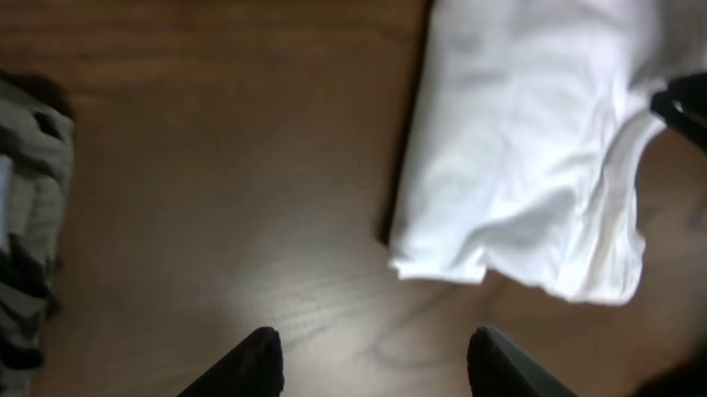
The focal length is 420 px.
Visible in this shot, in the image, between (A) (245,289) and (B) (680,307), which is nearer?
(A) (245,289)

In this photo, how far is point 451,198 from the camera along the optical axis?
0.867ft

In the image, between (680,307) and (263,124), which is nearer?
(263,124)

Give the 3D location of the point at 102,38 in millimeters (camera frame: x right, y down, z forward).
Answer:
(-135, -86, 231)

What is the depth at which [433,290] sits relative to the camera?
31.7 cm

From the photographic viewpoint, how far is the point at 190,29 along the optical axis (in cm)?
24.0

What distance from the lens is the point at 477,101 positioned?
26.4cm

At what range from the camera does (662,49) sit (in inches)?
11.79

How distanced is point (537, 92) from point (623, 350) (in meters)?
0.283

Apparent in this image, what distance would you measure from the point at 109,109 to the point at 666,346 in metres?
0.528

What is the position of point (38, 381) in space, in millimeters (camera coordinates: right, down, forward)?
(-189, 110, 259)

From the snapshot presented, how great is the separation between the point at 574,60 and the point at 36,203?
344 mm

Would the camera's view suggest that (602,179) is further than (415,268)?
Yes

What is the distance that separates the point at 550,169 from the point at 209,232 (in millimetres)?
239

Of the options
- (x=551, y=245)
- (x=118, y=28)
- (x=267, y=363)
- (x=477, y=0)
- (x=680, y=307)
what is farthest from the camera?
(x=680, y=307)

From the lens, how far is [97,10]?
0.228 metres

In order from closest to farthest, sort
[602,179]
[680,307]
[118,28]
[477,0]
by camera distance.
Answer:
[118,28] → [477,0] → [602,179] → [680,307]

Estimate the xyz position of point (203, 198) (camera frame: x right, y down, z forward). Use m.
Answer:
(-0.092, 0.000, 0.261)

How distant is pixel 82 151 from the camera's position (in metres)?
0.239

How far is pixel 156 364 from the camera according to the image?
0.275m

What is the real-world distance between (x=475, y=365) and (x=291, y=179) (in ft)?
0.657

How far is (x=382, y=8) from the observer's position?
0.263 m

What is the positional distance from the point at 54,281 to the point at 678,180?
1.605 ft
